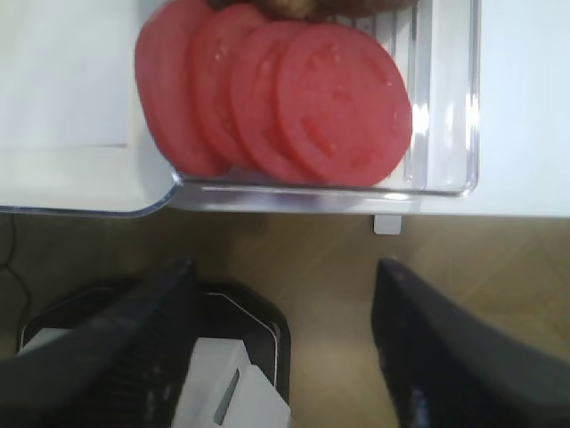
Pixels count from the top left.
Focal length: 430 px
depth reading for the tomato slices seen at column 281, row 99: 0.188 m
the spot at pixel column 243, row 260 / the spot at pixel column 305, row 41 distance: 0.894 m
